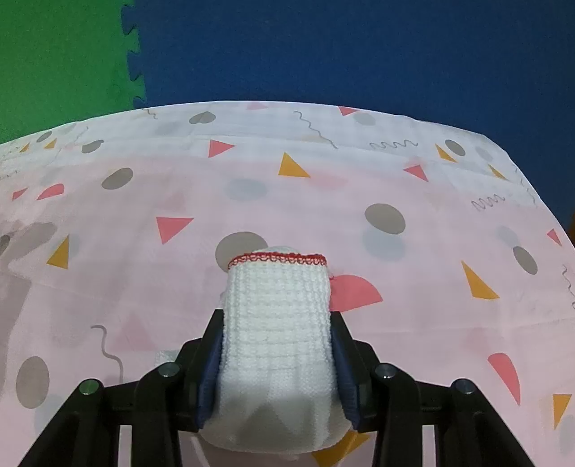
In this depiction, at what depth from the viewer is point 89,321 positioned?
117 millimetres

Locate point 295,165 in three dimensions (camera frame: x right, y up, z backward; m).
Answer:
(0.007, 0.057, -0.226)

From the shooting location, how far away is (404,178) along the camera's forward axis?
22.8 centimetres

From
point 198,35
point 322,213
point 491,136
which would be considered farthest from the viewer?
point 491,136

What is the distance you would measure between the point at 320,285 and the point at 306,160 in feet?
0.483

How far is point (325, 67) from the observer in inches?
11.76

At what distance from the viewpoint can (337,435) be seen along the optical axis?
0.258 ft

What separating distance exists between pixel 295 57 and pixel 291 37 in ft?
0.089

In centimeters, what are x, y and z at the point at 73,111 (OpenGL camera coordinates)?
(-33.8, 20.1, -31.0)

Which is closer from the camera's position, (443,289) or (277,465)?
(277,465)

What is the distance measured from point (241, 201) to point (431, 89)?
0.312m

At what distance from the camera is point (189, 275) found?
0.145 m

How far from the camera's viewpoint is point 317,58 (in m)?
0.291

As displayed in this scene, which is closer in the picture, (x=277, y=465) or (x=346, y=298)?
(x=277, y=465)

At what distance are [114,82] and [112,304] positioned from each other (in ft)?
1.145

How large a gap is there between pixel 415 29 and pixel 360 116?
149 millimetres

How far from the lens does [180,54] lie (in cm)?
28.4

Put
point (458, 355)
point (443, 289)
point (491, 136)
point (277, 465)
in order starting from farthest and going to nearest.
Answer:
point (491, 136)
point (443, 289)
point (458, 355)
point (277, 465)

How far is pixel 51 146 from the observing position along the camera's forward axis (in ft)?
0.855

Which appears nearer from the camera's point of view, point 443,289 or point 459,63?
point 443,289

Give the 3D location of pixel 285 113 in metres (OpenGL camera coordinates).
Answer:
(-0.001, 0.140, -0.300)

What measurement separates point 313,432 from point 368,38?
1.228 feet

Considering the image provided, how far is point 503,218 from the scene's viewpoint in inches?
8.14
